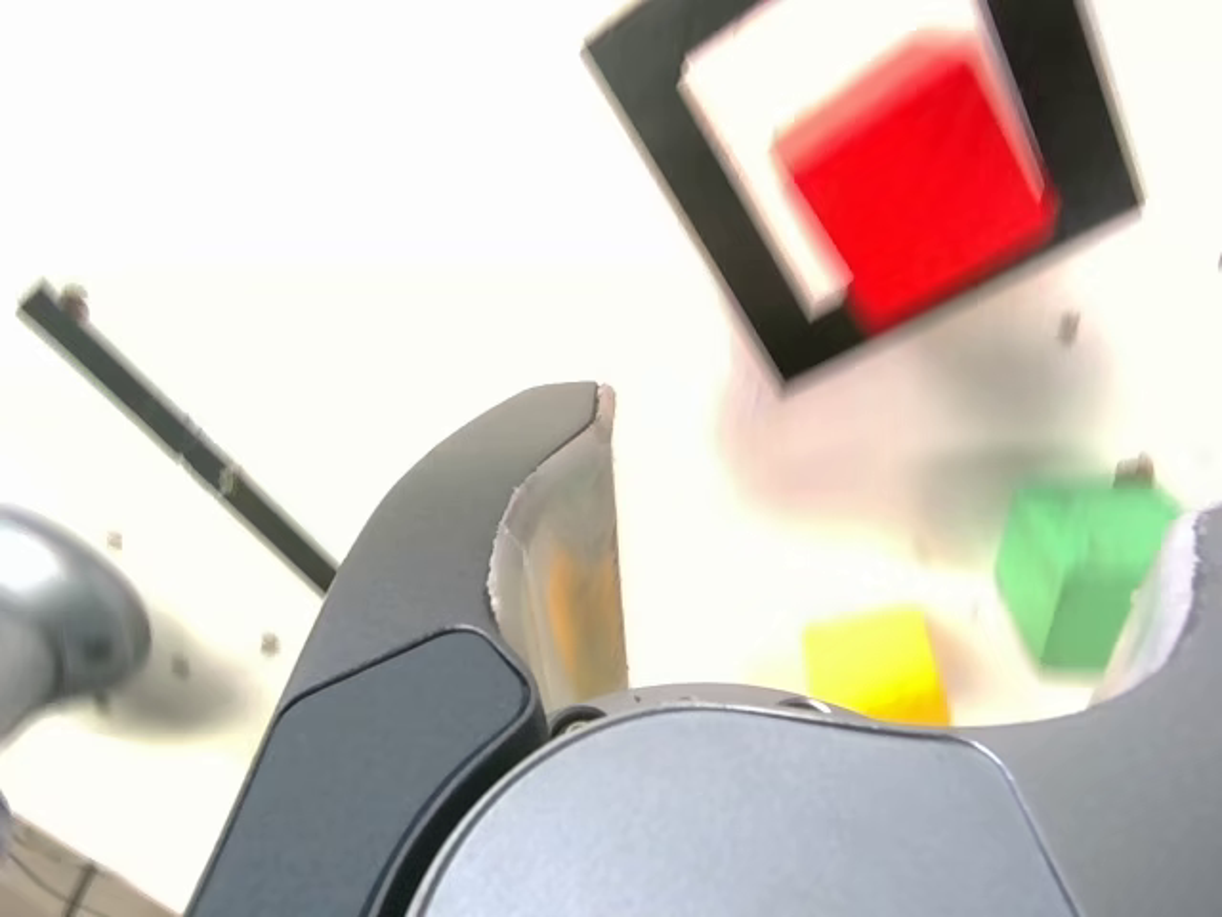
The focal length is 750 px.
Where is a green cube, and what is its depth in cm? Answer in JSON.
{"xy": [1075, 570], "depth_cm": 19.1}
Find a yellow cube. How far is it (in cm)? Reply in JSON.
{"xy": [875, 660], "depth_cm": 24.5}
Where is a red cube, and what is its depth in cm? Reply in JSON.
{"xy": [923, 178], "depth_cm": 14.5}
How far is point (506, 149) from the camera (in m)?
0.189
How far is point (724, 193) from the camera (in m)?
0.189
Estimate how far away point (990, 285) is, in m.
0.193
